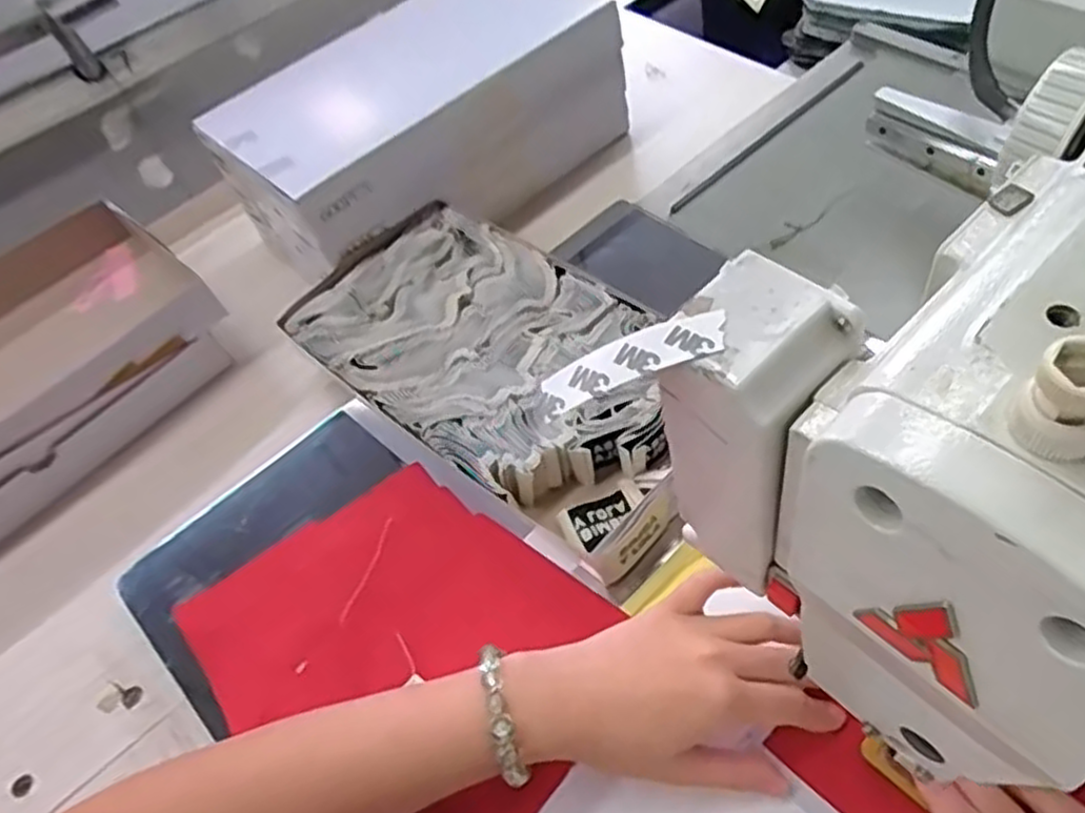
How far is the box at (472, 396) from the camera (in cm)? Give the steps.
Opposite edges: (330, 273), (670, 527)
Real size ≈ 28.8 cm
Size in the image = √((670 − 330)² + (527 − 273)²) = 424 px
Focal length ≈ 780 px
Distance = focal length × real size / size in the image = 780 × 28.8 / 424 = 53.0 cm
